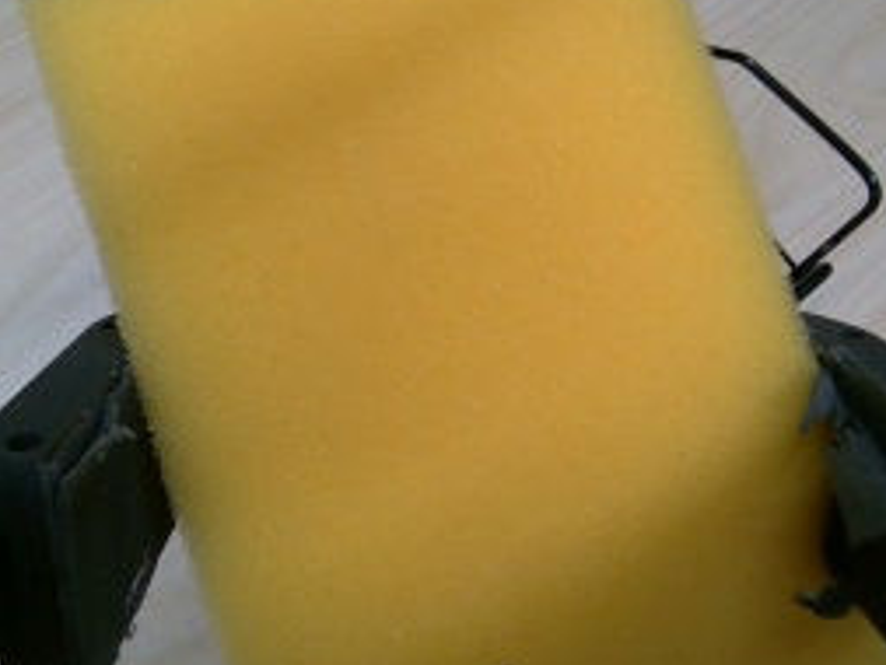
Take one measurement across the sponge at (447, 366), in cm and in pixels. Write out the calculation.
True size ≈ 6.7 cm
Edges: (166, 453), (775, 265)
Size in pixels = √((775 - 166)² + (453 - 265)²) = 637 px
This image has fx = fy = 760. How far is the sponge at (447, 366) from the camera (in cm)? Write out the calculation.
Depth = focal length · true size / size in pixels = 760 · 6.7 / 637 = 8.0 cm
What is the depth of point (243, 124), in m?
0.075
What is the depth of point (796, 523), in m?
0.078
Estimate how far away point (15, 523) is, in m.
0.065
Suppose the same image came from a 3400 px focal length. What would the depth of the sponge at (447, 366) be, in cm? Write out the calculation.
Depth = focal length · true size / size in pixels = 3400 · 6.7 / 637 = 35.8 cm
